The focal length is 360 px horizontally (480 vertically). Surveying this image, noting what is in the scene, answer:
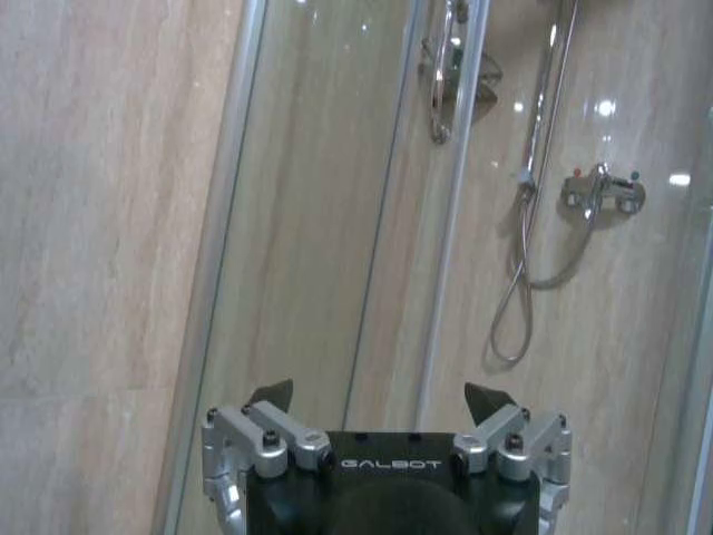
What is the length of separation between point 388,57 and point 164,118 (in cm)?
35.6

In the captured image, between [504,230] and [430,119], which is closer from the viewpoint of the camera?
[430,119]

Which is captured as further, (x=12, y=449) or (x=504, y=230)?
(x=504, y=230)

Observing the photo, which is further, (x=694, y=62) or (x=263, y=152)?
(x=694, y=62)

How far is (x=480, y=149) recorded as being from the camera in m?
1.185

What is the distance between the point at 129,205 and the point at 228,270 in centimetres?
17.2

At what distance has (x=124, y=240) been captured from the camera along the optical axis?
55.0 cm

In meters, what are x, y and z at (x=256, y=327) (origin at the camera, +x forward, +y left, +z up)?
(0.614, 0.177, -0.073)

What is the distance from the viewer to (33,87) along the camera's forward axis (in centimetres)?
45.3

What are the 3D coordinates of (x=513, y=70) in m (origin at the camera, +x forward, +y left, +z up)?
(1.156, -0.485, 0.477)

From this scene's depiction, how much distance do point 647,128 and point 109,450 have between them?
4.279 ft

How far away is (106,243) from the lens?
1.748 ft

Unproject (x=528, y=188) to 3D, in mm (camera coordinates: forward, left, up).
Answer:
(1090, -504, 183)

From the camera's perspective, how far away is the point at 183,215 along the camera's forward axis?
61.1 cm

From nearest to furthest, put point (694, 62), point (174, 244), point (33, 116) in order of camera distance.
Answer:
point (33, 116) → point (174, 244) → point (694, 62)

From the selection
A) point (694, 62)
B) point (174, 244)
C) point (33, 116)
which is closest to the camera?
point (33, 116)

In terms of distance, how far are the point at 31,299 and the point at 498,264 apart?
107.5cm

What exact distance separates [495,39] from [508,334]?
28.36 inches

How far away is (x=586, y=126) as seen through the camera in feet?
3.353

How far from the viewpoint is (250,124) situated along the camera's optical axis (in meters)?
0.662

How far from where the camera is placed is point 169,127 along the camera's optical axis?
1.891 feet

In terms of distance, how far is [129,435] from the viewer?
0.592 meters

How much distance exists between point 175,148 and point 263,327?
0.260 meters
